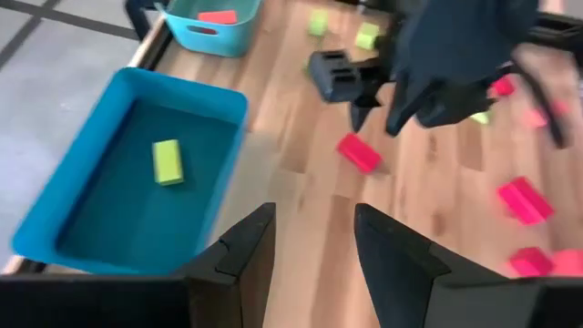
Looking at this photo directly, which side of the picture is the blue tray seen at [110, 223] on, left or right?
Left

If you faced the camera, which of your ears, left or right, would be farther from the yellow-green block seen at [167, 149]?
Left

